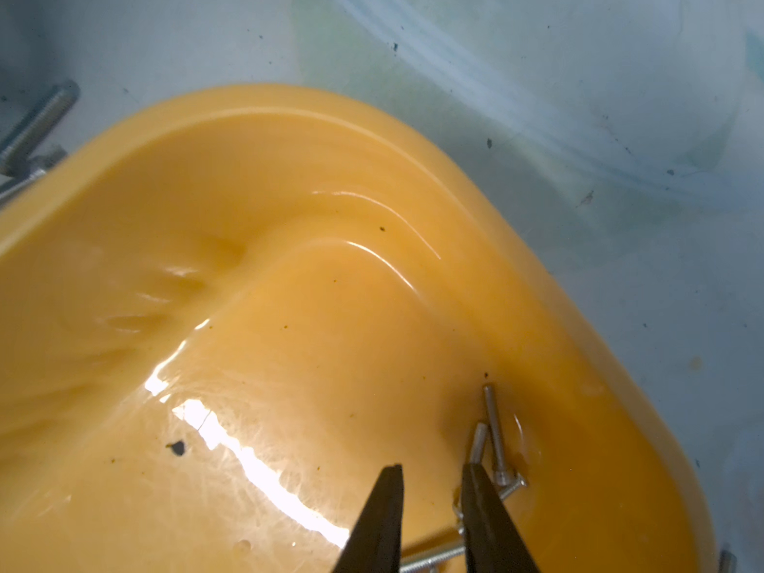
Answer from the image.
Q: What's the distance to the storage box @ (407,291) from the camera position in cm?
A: That's 13cm.
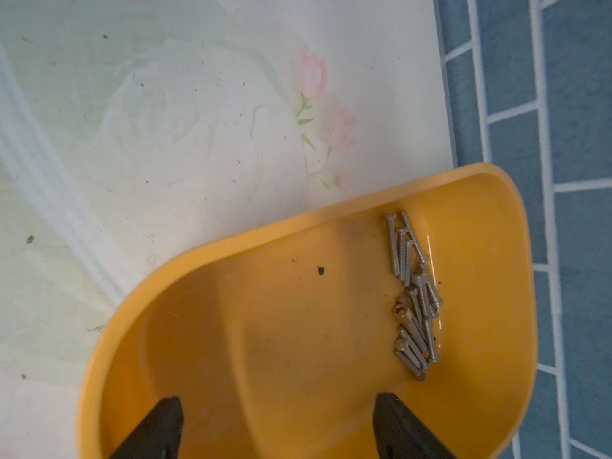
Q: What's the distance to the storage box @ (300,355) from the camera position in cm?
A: That's 19cm.
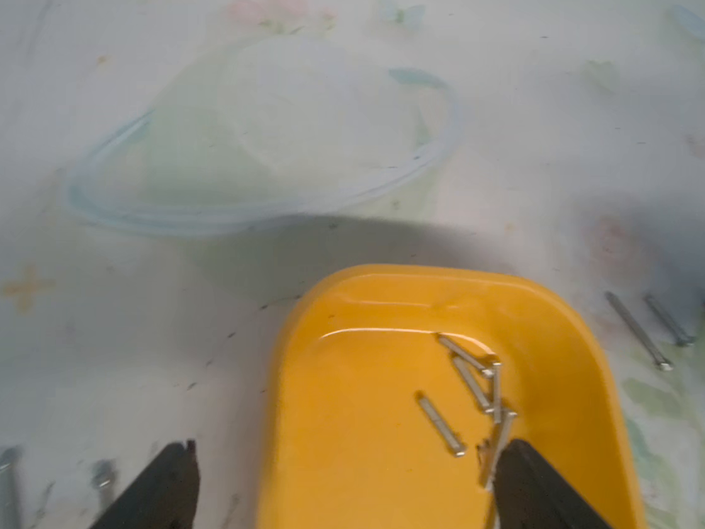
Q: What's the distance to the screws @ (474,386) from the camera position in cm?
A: That's 25cm.
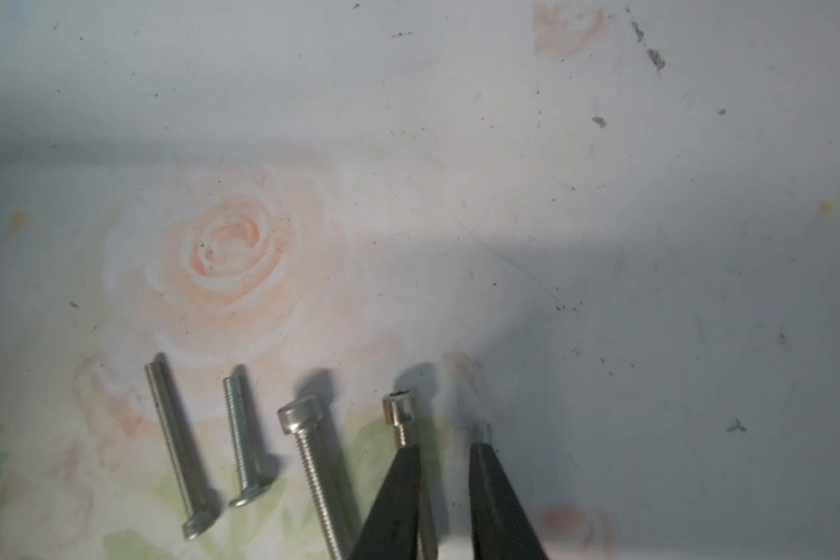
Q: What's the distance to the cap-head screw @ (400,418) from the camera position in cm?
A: That's 11cm.
